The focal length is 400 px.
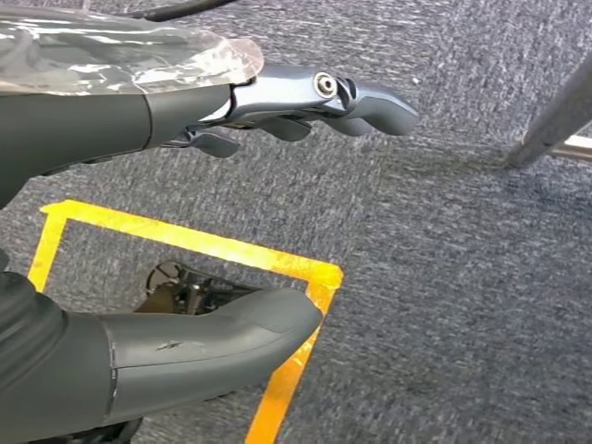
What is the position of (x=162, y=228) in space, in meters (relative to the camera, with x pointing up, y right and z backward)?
(-0.011, -0.250, -0.745)

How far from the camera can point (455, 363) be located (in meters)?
0.68

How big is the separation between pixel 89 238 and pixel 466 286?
716 millimetres

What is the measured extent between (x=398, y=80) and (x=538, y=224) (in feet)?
1.11

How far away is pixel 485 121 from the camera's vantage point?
0.67 metres

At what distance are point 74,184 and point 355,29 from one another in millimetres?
614

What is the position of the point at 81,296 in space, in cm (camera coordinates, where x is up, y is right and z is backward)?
(-15.1, -43.2, -80.0)

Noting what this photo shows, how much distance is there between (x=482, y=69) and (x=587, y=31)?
16.7 centimetres

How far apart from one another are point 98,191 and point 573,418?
3.086 ft

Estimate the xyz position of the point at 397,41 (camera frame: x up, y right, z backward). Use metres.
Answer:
(0.314, 0.176, -0.691)

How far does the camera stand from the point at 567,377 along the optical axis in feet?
2.11

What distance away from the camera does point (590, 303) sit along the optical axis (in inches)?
25.08

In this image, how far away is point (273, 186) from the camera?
72.3cm

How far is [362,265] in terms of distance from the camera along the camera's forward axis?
701 millimetres

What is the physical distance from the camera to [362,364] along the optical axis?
2.308ft

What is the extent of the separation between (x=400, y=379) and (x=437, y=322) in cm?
12.0

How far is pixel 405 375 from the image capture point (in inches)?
27.17

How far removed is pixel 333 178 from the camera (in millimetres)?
705
